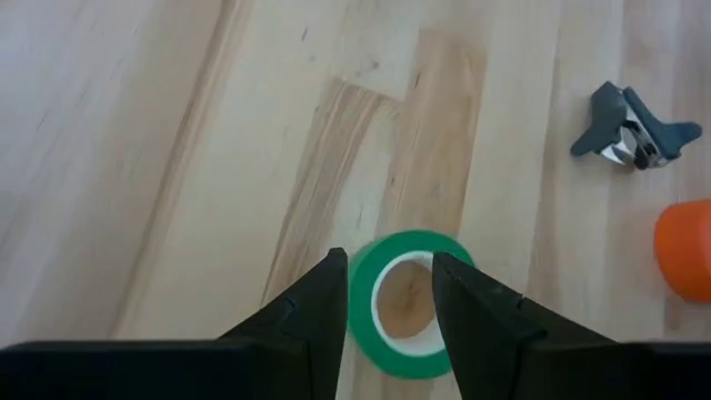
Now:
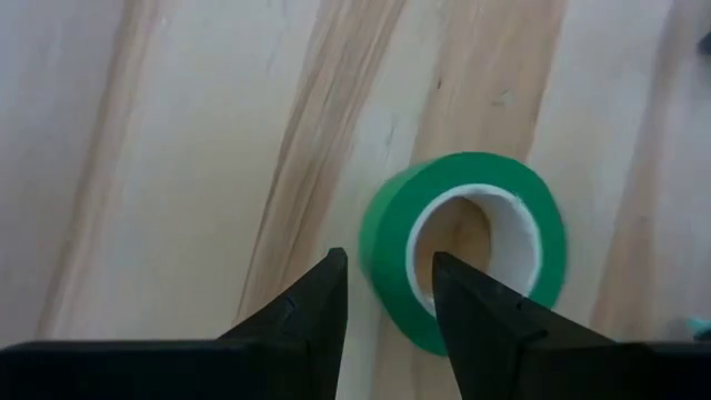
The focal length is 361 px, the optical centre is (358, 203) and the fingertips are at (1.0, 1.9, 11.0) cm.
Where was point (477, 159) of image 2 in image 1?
[420, 234]
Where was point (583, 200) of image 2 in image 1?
[502, 262]
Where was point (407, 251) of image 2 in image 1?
[372, 301]
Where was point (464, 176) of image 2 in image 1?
[412, 245]
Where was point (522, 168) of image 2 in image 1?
[452, 241]
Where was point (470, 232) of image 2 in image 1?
[420, 287]
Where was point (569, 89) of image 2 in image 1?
[484, 183]
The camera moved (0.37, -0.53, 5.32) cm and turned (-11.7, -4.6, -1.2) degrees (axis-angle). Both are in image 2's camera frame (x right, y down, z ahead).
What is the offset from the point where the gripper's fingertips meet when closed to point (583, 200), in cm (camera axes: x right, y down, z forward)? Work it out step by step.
Match in image 1: (502, 262)
Lens distortion: small
Without the rotation = (502, 262) rotated by (11.7, 4.6, 1.2) degrees = (534, 192)
Disparity in x = 534 - 583 = -49 px
Pixels from centre = 534 - 358 = 176 px
Depth = (focal length * move right - pixels from centre * move ahead) / disparity = (361 * 0.37 - 176 * 5.32) / (-49) = (133.57 - 936.32) / (-49) = -802.75 / (-49) = 16.4 cm
Right of the camera = (x - centre x) * depth / focal length = (583 - 358) * 16.4 / 361 = 10.2 cm
Down from the camera = (y - centre y) * depth / focal length = (200 - 203) * 16.4 / 361 = -0.1 cm
From the fingertips = (right, down, depth) - fingertips = (10.2, -0.1, 16.4) - (1.0, 1.9, 11.0) = (9.2, -2.0, 5.4) cm
Is that point where the fingertips would close? no
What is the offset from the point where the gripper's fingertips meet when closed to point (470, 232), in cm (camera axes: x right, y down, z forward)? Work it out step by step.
Match in image 1: (420, 287)
Lens distortion: small
Without the rotation = (420, 287) rotated by (11.7, 4.6, 1.2) degrees = (447, 214)
Disparity in x = 447 - 470 = -23 px
Pixels from centre = 447 - 358 = 89 px
Depth = (focal length * move right - pixels from centre * move ahead) / disparity = (361 * 0.37 - 89 * 5.32) / (-23) = (133.57 - 473.48) / (-23) = -339.91 / (-23) = 14.8 cm
Right of the camera = (x - centre x) * depth / focal length = (470 - 358) * 14.8 / 361 = 4.6 cm
Down from the camera = (y - centre y) * depth / focal length = (232 - 203) * 14.8 / 361 = 1.2 cm
From the fingertips = (right, down, depth) - fingertips = (4.6, 1.2, 14.8) - (1.0, 1.9, 11.0) = (3.6, -0.7, 3.8) cm
Is that point where the fingertips would close? no
